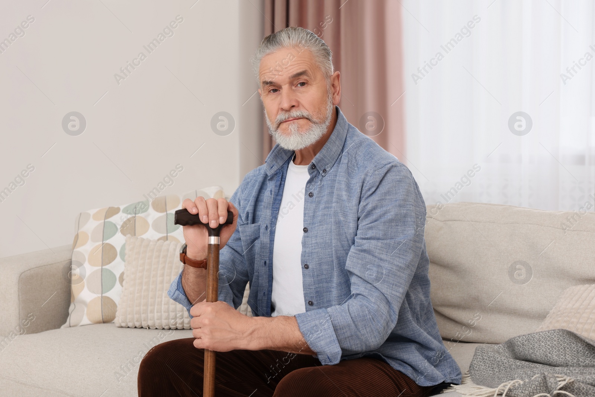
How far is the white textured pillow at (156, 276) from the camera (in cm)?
195.2
